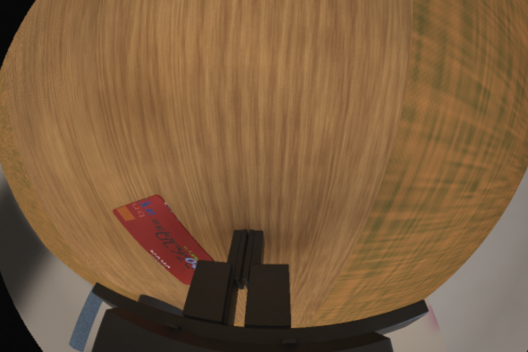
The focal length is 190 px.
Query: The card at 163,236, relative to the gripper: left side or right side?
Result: left
